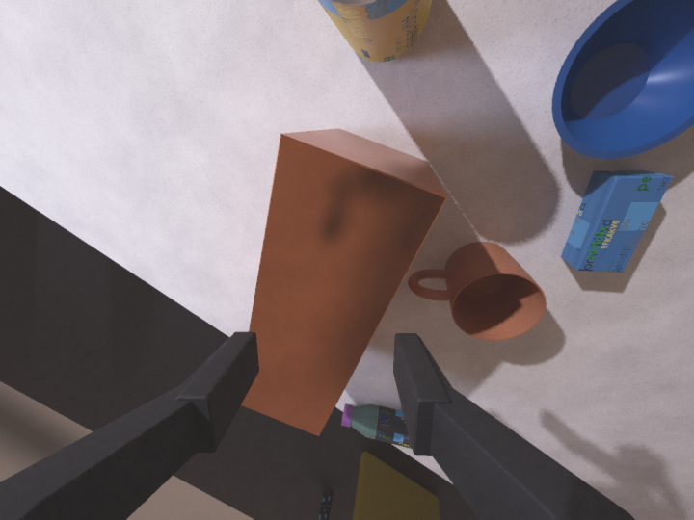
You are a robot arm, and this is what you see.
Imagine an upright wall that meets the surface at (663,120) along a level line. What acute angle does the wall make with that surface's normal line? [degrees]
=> 60
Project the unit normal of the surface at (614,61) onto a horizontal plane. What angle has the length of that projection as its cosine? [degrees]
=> 90
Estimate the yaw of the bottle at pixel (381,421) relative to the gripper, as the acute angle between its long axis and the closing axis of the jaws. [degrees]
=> 4
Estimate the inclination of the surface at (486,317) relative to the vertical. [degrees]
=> 2
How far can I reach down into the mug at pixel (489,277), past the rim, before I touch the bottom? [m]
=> 0.061
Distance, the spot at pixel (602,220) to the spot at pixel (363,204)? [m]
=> 0.204
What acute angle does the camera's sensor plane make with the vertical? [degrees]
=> 60
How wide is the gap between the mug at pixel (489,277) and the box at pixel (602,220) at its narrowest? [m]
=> 0.039
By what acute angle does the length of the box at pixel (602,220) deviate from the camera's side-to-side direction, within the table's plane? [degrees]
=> 87
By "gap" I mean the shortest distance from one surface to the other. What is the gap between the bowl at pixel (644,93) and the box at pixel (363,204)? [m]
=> 0.082
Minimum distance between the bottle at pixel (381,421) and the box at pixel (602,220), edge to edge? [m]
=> 0.288
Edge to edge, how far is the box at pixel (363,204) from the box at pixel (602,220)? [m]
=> 0.132
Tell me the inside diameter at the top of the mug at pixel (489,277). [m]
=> 0.068
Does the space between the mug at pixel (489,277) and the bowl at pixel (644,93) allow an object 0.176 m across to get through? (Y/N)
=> N
